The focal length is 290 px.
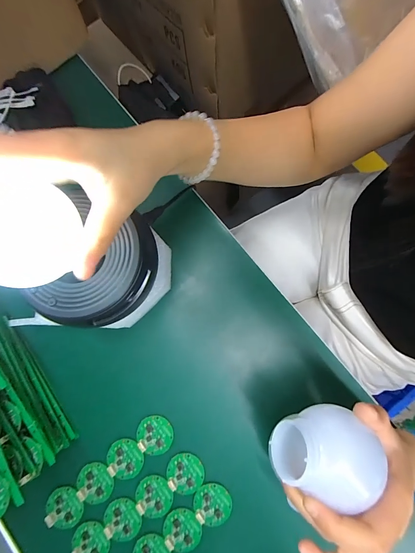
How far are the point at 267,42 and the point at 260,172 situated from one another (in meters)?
0.269

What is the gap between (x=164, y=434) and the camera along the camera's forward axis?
11.10 inches

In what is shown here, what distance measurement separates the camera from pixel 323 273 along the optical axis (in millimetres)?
465

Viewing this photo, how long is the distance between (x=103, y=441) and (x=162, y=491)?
2.88 inches

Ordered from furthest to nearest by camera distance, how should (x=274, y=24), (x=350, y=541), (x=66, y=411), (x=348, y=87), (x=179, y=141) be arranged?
1. (x=274, y=24)
2. (x=66, y=411)
3. (x=348, y=87)
4. (x=179, y=141)
5. (x=350, y=541)

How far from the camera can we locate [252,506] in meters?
0.270

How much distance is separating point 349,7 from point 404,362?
43.2 centimetres

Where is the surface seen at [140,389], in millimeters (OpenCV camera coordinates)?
(-68, 116, 297)

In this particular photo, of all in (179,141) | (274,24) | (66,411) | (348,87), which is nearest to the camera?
(179,141)

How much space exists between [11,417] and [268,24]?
548 millimetres

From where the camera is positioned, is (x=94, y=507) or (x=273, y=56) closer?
(x=94, y=507)

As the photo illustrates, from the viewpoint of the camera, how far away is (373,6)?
303 millimetres

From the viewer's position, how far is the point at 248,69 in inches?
18.05

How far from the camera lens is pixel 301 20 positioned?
0.973 ft

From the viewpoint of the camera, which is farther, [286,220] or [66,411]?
[286,220]

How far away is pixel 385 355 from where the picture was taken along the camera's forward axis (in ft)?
1.374

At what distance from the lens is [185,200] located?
31.4 cm

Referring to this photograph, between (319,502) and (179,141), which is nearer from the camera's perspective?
(319,502)

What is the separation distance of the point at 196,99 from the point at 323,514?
0.620m

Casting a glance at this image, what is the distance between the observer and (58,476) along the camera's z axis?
11.03 inches

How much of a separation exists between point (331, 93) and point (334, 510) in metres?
0.330

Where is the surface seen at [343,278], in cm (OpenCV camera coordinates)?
(19.9, 0.3, 42.4)

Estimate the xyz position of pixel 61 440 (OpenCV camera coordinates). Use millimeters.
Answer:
(-138, 155, 274)
